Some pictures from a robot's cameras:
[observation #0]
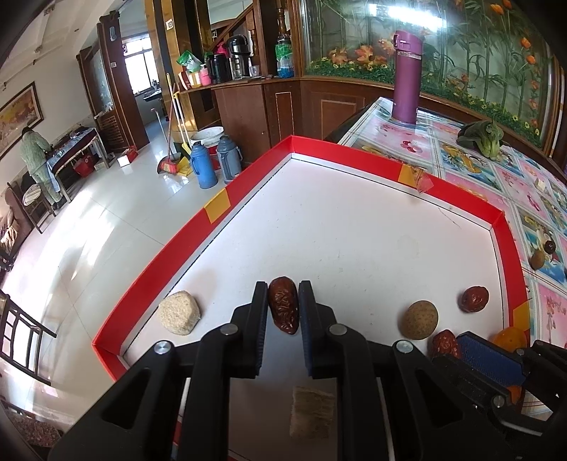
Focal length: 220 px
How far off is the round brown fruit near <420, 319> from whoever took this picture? Roughly 9.5 centimeters
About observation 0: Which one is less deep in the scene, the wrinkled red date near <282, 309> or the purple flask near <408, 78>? The wrinkled red date
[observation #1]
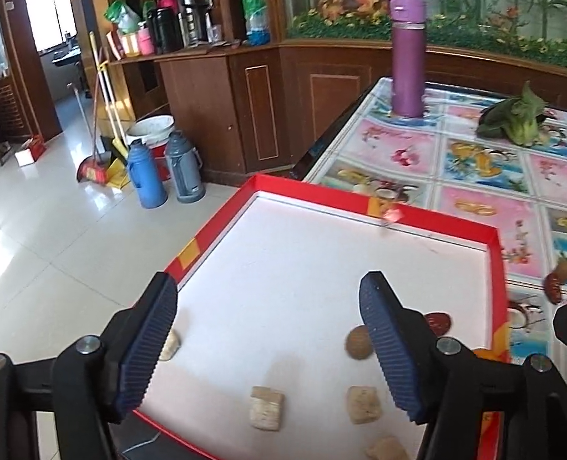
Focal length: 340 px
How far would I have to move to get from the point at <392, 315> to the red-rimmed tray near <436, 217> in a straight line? Roughly 25.1 centimeters
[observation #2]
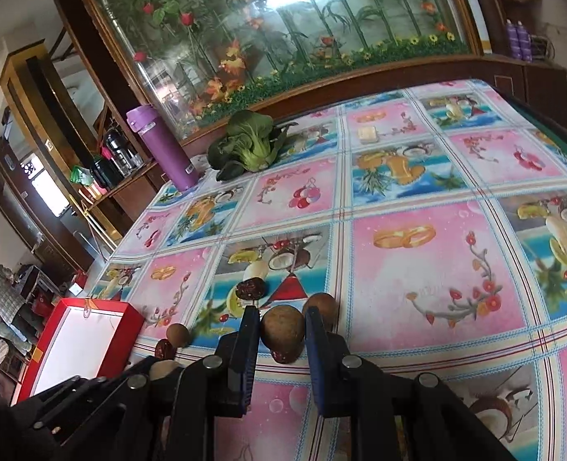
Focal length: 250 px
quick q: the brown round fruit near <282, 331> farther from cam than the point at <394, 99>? Nope
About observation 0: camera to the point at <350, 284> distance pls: Roughly 13.4 centimeters
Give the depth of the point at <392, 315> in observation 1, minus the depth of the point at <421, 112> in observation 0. -37.2 centimeters
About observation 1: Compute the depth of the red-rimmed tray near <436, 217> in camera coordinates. Roughly 30.7 centimeters
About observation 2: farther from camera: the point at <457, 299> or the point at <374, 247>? The point at <374, 247>
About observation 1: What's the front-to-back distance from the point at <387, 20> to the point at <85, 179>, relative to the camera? Roughly 89.2 centimeters
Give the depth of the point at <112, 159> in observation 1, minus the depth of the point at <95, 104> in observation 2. -162.9 centimeters
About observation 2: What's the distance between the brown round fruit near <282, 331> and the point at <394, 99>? Roughly 47.8 centimeters
